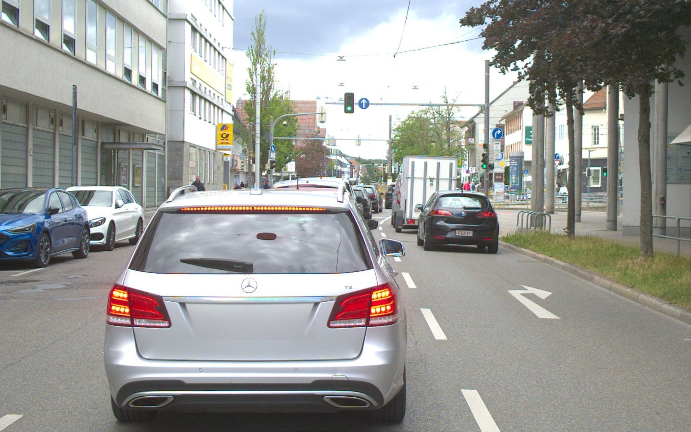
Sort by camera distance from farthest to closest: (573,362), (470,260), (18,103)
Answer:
(18,103)
(470,260)
(573,362)

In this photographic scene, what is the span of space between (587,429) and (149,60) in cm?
4567

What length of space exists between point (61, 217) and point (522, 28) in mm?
14320

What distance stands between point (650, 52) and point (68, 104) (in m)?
21.3

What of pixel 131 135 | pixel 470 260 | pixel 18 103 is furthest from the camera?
pixel 131 135

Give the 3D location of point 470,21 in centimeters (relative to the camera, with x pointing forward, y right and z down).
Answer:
(3356, 347, -514)

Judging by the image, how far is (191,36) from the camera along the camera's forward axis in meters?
65.1

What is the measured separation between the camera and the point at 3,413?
831cm

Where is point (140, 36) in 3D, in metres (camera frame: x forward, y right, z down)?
(50.37, -8.28, -7.12)

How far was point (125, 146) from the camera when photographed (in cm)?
4845

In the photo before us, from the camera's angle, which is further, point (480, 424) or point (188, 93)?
point (188, 93)

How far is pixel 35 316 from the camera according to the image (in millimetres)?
14370

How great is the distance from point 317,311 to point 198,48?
199 ft

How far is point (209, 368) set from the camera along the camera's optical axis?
6767 millimetres

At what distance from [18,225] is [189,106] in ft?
144

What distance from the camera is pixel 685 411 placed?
8831 mm

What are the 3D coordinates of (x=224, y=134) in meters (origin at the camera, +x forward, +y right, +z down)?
(78.14, -7.54, -4.84)

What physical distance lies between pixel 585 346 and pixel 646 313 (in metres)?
3.84

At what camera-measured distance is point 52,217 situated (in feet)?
74.3

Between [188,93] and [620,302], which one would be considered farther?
[188,93]

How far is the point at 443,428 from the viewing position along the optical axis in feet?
26.0

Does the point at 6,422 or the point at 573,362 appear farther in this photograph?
the point at 573,362

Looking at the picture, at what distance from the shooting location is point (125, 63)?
4726 centimetres
